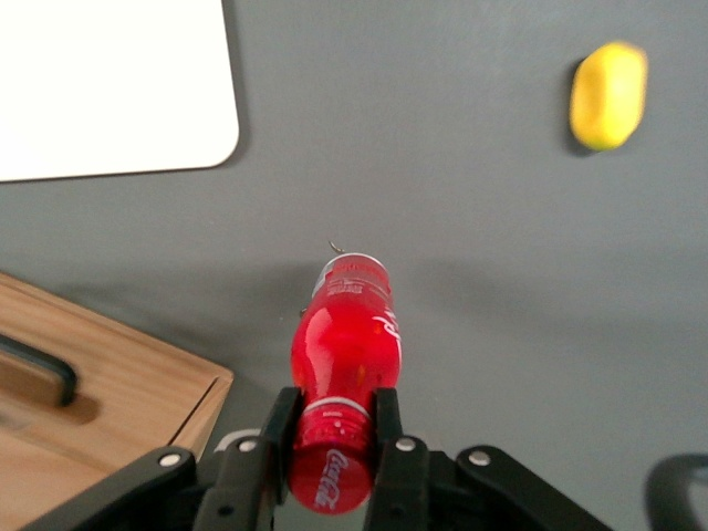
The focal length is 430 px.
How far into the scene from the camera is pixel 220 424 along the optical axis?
481 millimetres

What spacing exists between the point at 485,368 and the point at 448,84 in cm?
28.6

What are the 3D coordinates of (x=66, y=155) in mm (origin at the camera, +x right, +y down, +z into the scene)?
(-274, -104, 396)

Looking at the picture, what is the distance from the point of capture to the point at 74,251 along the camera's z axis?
42.7 cm

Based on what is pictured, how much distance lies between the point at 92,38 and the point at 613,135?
0.450m

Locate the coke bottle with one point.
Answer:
(344,344)

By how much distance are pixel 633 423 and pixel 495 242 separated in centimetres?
26.8

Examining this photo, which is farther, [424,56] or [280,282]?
[280,282]

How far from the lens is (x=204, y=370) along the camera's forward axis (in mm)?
440

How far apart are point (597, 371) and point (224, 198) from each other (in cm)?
42.5

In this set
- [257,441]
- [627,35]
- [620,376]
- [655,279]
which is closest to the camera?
[257,441]

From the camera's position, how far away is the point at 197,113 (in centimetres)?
38.1

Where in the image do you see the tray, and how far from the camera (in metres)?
(112, 90), 0.378 metres

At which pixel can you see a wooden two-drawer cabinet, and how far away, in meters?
(90, 366), 0.372 meters

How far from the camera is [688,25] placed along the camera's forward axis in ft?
1.167

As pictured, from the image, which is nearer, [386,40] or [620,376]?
[386,40]

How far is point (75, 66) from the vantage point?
0.373 metres

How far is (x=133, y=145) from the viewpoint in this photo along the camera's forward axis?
0.390 meters

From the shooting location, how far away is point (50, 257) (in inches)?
16.90

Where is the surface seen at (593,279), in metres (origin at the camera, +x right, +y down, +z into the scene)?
(0.233, 0.013, 0.422)
